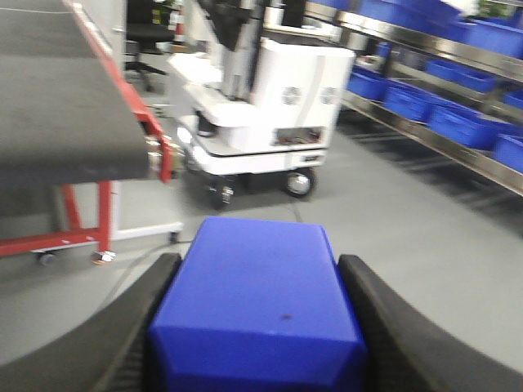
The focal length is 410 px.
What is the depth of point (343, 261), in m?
0.120
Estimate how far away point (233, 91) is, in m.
1.905
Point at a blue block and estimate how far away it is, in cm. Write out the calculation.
Location: (255, 318)
Opposite edges: (161, 304), (349, 304)
Apparent size = 349 - 161 = 188 px
Actual size ≈ 4.4 cm
Distance from the camera = focal length × actual size / apparent size = 410 × 4.4 / 188 = 9.6 cm
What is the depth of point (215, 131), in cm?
198.6
